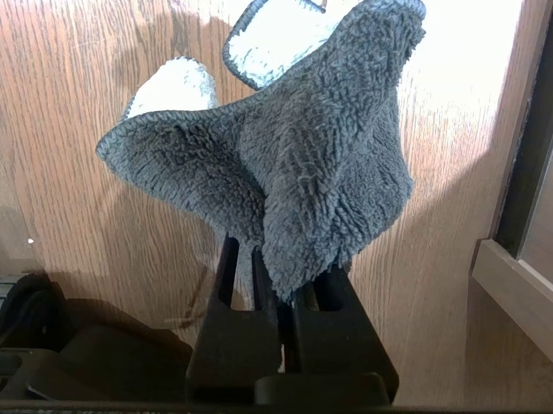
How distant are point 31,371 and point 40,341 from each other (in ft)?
0.472

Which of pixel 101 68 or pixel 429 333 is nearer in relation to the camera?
pixel 101 68

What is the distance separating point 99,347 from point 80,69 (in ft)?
1.117

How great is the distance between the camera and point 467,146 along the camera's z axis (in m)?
0.484

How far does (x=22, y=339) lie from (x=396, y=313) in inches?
20.19

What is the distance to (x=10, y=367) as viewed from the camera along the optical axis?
343mm

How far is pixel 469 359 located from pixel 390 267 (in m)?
0.232

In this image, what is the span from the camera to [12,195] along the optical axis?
453 millimetres

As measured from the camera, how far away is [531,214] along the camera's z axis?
44.7 centimetres

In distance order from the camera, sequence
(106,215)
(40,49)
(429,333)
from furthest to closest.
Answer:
(429,333)
(106,215)
(40,49)

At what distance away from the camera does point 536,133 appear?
434mm

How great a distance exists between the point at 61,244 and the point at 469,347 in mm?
639

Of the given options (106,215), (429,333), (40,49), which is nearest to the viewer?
(40,49)

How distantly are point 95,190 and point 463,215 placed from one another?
48.9 centimetres

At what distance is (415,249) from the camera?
538 millimetres

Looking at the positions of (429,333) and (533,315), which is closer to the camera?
(533,315)

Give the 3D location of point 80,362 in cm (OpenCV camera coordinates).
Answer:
(-22.9, 18.2, 41.1)

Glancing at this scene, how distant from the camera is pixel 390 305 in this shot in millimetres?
574

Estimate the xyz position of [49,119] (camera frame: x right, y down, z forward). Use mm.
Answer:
(-272, -105, 420)

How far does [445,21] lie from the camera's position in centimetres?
42.0

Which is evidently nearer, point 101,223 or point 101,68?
point 101,68

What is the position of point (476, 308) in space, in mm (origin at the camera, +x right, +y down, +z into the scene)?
(300, 153, 589)

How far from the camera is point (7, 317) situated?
409 mm
